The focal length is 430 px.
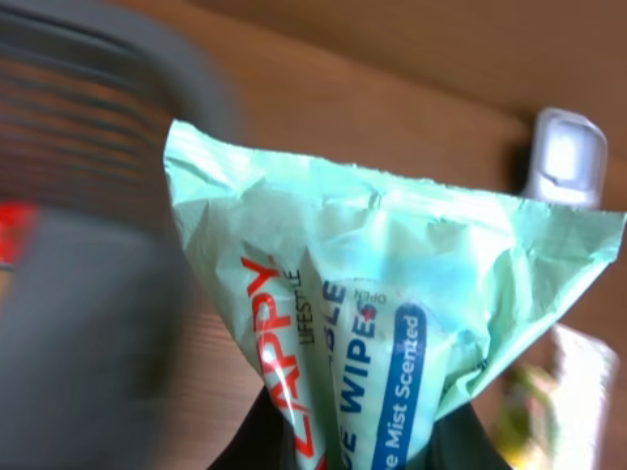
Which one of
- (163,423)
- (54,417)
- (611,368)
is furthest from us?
(611,368)

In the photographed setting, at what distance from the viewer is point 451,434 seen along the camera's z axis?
2.25 inches

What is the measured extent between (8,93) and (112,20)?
14.4cm

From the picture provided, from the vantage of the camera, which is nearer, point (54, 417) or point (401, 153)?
point (54, 417)

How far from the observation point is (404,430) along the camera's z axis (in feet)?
0.185

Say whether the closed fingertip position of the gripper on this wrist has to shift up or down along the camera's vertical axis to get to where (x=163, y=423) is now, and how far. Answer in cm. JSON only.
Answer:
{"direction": "down", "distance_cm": 14.4}

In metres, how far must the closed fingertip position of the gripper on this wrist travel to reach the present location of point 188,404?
0.372

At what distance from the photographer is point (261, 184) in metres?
0.088

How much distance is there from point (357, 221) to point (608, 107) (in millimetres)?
667

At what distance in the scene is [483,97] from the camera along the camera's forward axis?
0.610 meters

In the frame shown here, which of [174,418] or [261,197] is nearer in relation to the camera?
[261,197]

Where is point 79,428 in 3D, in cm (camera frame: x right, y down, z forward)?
(-19.5, 16.2, 37.0)

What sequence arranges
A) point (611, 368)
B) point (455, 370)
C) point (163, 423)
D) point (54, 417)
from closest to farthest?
point (455, 370), point (54, 417), point (163, 423), point (611, 368)

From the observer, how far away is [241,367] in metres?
0.438

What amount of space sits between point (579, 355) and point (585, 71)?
0.369m

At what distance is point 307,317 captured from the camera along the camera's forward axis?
0.068 metres

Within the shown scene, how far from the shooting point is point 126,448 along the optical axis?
36.8cm

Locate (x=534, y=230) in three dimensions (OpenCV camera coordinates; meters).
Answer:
(0.047, -0.001, 0.086)

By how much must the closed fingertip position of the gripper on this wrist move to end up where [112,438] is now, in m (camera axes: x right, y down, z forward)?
(-0.175, 0.137, 0.275)

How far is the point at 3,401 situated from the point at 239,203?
1.302 ft

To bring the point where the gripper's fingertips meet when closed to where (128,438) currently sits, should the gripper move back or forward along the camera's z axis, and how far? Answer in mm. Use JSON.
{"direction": "forward", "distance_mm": 277}

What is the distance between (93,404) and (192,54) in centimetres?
40.2

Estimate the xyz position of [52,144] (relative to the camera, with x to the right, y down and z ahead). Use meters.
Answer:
(-0.272, -0.095, 0.467)

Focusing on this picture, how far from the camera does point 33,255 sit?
0.401m

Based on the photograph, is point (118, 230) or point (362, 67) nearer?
point (118, 230)

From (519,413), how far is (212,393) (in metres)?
0.329

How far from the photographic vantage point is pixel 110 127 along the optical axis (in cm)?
48.6
